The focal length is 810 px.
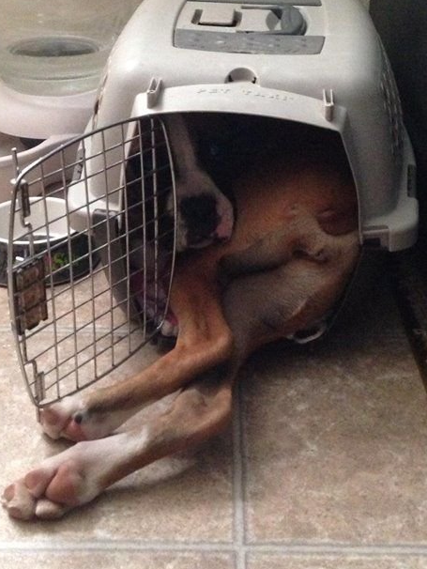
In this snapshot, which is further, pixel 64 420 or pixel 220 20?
pixel 220 20

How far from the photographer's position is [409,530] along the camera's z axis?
2.80 ft

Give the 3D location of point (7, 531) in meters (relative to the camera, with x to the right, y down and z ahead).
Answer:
(-0.21, 0.25, 0.85)

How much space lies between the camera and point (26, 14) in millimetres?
1647

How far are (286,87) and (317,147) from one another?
7.2 inches

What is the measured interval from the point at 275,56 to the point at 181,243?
0.27 m

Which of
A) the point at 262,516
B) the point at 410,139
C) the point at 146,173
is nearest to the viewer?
the point at 262,516

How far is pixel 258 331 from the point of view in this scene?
1069mm

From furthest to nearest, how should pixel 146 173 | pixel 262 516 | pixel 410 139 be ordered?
pixel 410 139
pixel 146 173
pixel 262 516

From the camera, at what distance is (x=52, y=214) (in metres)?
1.37

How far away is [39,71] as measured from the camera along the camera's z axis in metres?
1.56

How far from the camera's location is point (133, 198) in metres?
1.08

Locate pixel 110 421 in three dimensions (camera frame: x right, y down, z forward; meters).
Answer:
(-0.12, 0.15, 0.93)

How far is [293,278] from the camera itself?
1.07 metres

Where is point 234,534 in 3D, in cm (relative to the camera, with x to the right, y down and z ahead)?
(2, 26, 85)

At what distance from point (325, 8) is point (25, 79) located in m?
0.66

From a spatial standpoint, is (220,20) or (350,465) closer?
(350,465)

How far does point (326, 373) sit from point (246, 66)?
414mm

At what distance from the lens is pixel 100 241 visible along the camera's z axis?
114 centimetres

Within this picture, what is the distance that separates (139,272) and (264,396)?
23 centimetres

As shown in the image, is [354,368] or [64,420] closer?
[64,420]

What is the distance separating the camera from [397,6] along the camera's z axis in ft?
4.53

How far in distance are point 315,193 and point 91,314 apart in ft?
1.26
